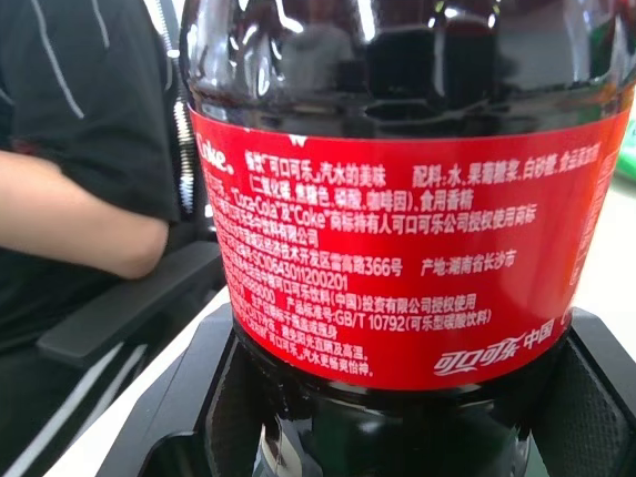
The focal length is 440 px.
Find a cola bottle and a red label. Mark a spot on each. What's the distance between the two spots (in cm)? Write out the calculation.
Cola bottle: at (363, 200), depth ≈ 4.9 cm
Red label: at (392, 264), depth ≈ 5.0 cm
Gap in the image plane ≈ 0.8 cm
Depth gap = 5.0 − 4.9 = 0.1 cm
Total distance = √(gap in the image plane² + depth gap²) = √(0.8² + 0.1²) = 0.8 cm
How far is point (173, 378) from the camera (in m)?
0.064
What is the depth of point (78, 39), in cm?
35.8
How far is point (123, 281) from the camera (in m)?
0.476
